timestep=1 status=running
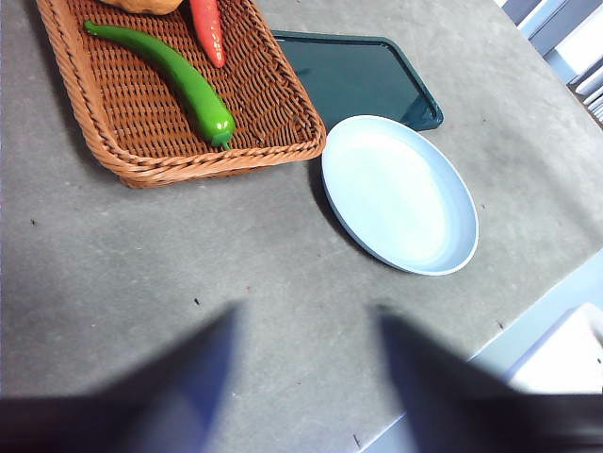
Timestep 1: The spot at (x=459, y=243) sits 465 mm from the camera.
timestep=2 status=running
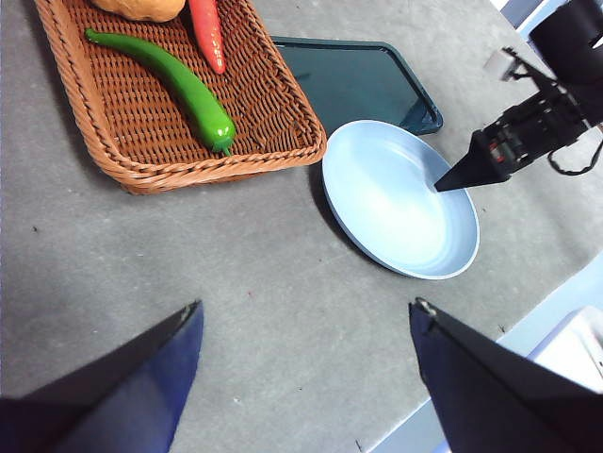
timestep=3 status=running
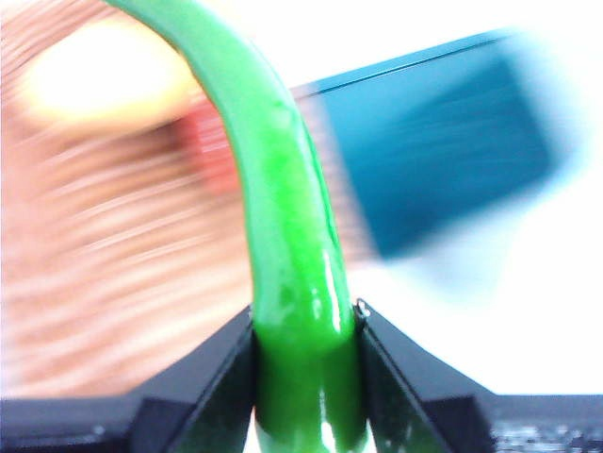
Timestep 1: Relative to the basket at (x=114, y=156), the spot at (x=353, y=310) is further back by 105 mm.
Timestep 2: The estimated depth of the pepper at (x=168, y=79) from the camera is 378 mm.
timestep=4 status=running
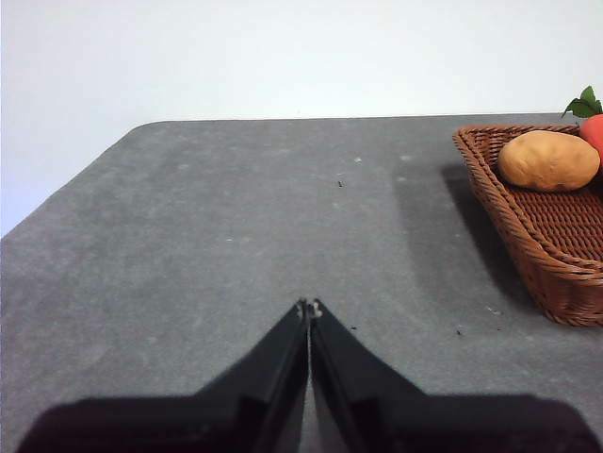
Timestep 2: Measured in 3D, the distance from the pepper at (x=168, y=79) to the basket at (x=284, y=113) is 106 mm.
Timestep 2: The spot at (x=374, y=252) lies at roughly 409 mm from the camera.
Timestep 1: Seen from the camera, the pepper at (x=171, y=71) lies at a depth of 372 mm.
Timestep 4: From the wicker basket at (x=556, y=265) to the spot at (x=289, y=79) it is 559 mm.
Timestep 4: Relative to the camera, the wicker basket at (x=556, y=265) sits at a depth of 262 mm.
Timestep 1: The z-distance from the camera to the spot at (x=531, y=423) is 53 mm.
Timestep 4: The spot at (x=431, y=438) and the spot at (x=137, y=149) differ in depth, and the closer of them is the spot at (x=431, y=438).
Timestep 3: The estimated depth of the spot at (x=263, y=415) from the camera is 110 mm.
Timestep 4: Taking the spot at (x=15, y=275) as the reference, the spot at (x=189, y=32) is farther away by 312 mm.
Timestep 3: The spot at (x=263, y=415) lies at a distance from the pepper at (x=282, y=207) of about 53 mm.
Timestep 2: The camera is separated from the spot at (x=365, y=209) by 452 mm.
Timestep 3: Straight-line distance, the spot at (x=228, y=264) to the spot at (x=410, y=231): 154 mm.
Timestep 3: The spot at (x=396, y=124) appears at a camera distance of 380 mm.
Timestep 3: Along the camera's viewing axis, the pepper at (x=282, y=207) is 109 mm out.
